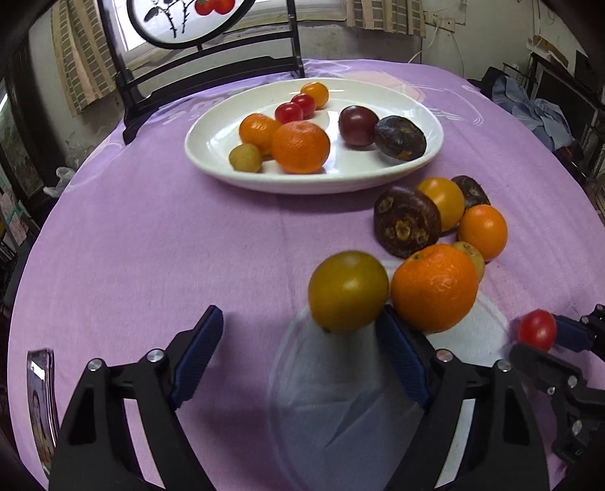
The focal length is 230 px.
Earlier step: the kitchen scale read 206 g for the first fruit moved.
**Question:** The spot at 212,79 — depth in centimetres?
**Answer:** 33.0

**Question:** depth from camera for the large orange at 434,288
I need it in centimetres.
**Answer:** 8.3

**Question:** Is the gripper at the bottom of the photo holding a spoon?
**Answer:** No, there is no spoon in the gripper.

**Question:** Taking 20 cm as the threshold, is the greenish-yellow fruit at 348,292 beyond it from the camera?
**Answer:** No.

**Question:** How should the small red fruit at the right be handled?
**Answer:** Grip it gently, because it looks soft and could be crushed or roll away.

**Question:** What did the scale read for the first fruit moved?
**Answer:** The scale read 206 g.

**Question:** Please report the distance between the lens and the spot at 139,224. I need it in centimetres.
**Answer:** 17.5

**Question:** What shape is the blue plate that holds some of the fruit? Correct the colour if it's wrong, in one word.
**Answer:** White

